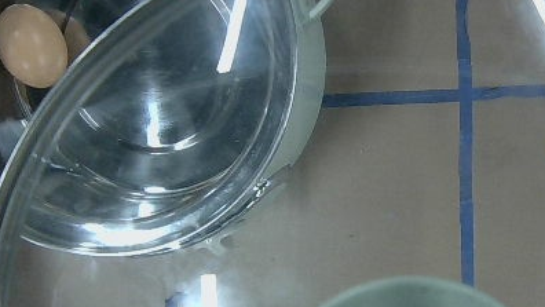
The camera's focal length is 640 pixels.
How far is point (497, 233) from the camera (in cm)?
50.7
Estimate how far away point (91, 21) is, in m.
0.45
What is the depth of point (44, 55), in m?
0.43
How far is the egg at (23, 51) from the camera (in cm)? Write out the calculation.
Real size ≈ 4.3 cm
Edge pixels: (7, 68), (54, 22)
Size in the image = √((54 − 7)² + (68 − 22)²) = 66 px
Distance = focal length × real size ÷ size in the image = 640 × 4.3 ÷ 66 = 41.7 cm
